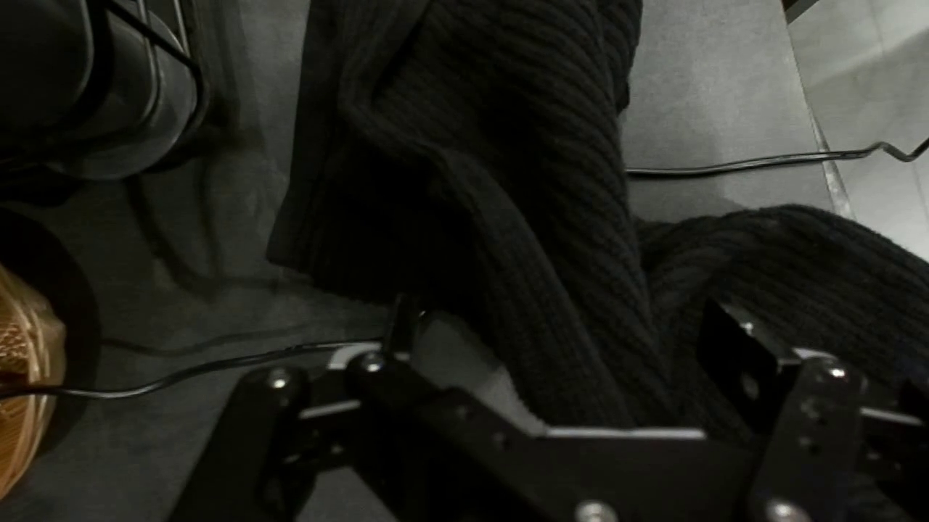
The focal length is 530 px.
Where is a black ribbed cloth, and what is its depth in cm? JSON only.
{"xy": [456, 204], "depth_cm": 15.3}
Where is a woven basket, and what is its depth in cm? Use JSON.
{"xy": [30, 325], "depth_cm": 25.3}
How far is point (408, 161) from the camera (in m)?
0.175
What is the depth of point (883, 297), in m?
0.192
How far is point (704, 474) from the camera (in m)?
0.087
